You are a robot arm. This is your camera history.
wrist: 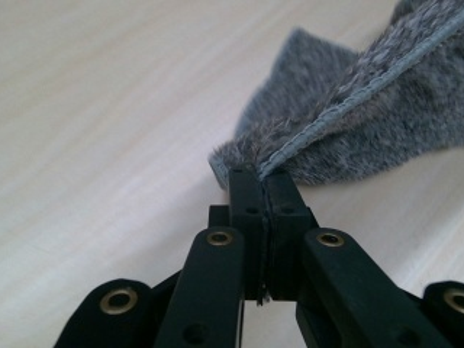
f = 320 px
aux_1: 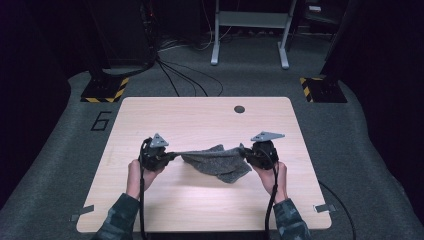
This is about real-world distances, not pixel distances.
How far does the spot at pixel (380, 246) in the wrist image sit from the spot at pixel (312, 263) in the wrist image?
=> roughly 14.5 centimetres
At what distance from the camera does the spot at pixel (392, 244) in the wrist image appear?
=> roughly 19.1 centimetres
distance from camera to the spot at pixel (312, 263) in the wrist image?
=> roughly 6.8 centimetres
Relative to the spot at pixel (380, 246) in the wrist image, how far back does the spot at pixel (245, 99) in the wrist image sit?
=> roughly 5.3 centimetres
